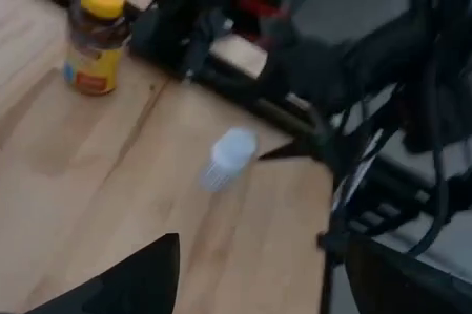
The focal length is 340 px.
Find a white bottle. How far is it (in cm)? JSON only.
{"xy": [233, 150], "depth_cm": 42.2}
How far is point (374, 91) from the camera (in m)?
0.336
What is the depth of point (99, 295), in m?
0.065
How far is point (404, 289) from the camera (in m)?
0.075
